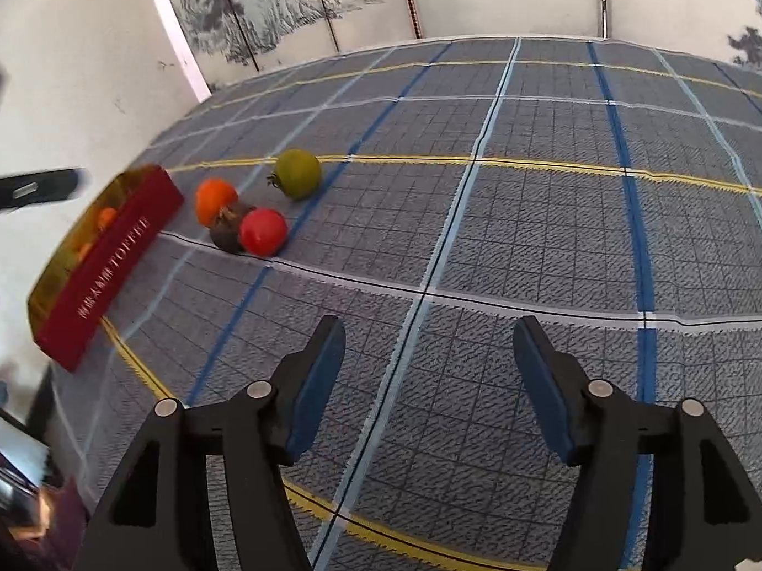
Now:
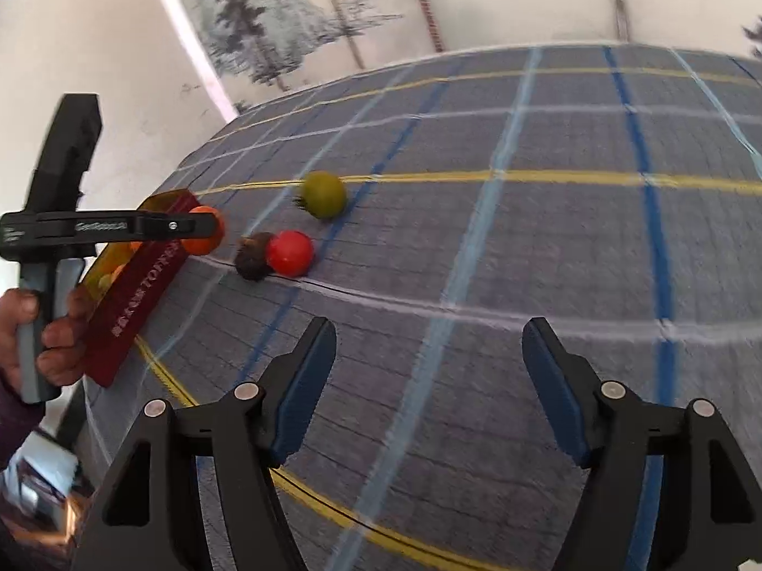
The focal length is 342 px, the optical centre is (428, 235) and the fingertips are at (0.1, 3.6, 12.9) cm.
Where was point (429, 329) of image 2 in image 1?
[406, 313]
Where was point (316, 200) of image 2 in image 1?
[291, 178]
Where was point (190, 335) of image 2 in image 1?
[157, 316]
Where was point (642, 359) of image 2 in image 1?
[623, 348]
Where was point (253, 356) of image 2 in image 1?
[222, 338]
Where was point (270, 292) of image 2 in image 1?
[240, 272]
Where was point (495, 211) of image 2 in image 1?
[475, 196]
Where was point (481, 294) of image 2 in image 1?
[460, 278]
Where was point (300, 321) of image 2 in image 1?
[274, 303]
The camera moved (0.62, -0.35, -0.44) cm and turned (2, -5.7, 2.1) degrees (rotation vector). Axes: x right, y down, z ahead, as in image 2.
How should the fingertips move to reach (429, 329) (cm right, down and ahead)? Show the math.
Same point in image 1: (406, 313)
Lens distortion: small
Corrected for the turn = (406, 313) rotated by (-2, 5.7, -2.1) degrees = (443, 326)
Parallax in x = 443 - 429 = 14 px
Pixels from centre = 443 - 428 = 15 px
Depth = (focal length * move right - pixels from centre * move ahead) / parallax = (342 * 0.62 - 15 * (-0.44)) / 14 = (212.04 - (-6.6)) / 14 = 218.64 / 14 = 15.6 cm
Right of the camera ~ 0.0 cm
Down from the camera ~ 4.5 cm
From the fingertips = (right, down, depth) - fingertips = (0.0, 4.5, 15.6) - (0.1, 3.6, 12.9) = (-0.1, 0.9, 2.7) cm
Between the fingers? no
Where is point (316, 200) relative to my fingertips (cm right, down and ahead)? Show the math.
Same point in image 1: (291, 178)
Lens distortion: too large to triangulate
Depth ~ 23.6 cm
Right of the camera ~ -8.1 cm
Down from the camera ~ -2.5 cm
From the fingertips = (right, down, depth) - fingertips = (-8.1, -2.5, 23.6) - (0.1, 3.6, 12.9) = (-8.2, -6.1, 10.7) cm
Between the fingers? no
